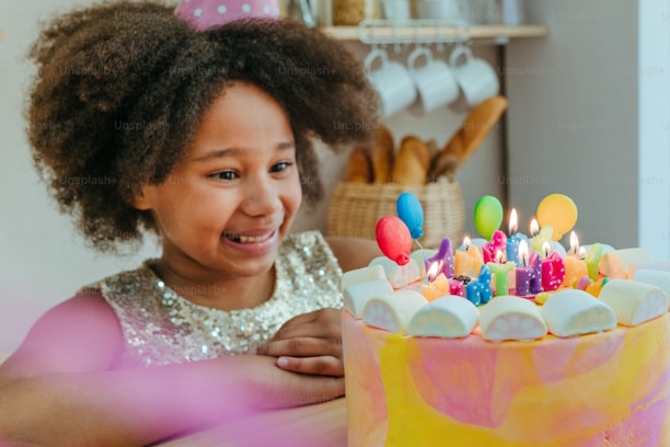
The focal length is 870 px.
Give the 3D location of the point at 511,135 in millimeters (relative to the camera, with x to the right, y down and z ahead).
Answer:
(465, -232, 2278)

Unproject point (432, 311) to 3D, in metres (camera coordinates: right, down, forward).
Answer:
(0.06, 0.06, 0.55)

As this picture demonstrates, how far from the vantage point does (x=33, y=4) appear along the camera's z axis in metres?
1.57

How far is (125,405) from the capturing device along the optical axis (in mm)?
742

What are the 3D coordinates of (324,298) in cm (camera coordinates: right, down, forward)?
(-1, 9, 103)

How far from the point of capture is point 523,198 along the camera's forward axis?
226 cm

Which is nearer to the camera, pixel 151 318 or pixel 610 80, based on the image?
pixel 151 318

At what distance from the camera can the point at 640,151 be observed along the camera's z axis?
1.97 metres

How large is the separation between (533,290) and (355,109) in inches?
18.0

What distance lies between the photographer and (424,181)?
181cm

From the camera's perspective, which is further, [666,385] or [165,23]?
[165,23]

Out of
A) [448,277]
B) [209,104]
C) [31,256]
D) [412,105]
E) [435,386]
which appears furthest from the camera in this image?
[412,105]

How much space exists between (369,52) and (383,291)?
141cm

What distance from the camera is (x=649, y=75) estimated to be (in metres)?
1.96

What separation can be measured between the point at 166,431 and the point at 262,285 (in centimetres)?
27

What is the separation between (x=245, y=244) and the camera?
2.93ft

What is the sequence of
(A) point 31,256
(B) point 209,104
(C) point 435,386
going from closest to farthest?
(C) point 435,386
(B) point 209,104
(A) point 31,256

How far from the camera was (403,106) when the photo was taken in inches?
72.2

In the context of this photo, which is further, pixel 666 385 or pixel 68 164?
pixel 68 164

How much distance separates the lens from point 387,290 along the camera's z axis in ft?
2.06

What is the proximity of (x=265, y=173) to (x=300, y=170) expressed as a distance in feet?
0.62

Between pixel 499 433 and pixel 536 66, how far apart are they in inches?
69.0

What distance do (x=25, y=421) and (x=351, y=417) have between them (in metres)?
0.28
